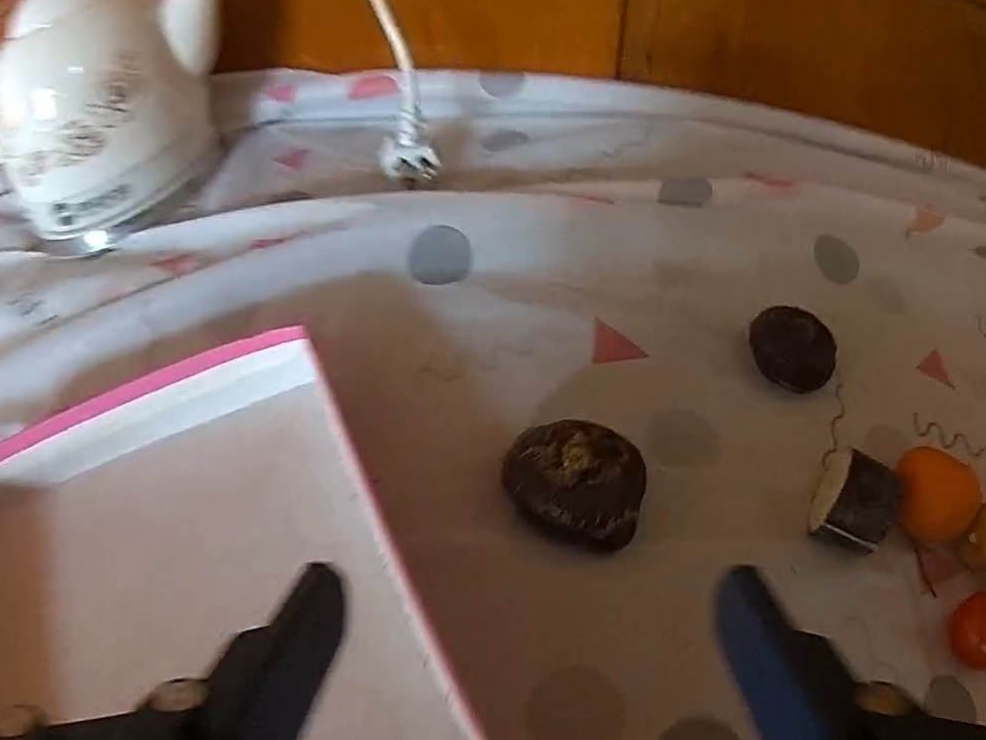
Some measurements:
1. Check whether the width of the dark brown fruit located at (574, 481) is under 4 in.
Yes
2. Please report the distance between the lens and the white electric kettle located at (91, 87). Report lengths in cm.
Estimated at 24 cm.
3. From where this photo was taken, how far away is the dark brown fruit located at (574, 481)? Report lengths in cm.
Estimated at 20 cm.
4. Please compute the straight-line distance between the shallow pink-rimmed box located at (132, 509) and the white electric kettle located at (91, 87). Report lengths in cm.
I'd say 24 cm.
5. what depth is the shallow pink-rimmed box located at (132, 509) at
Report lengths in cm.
Roughly 20 cm from the viewpoint.
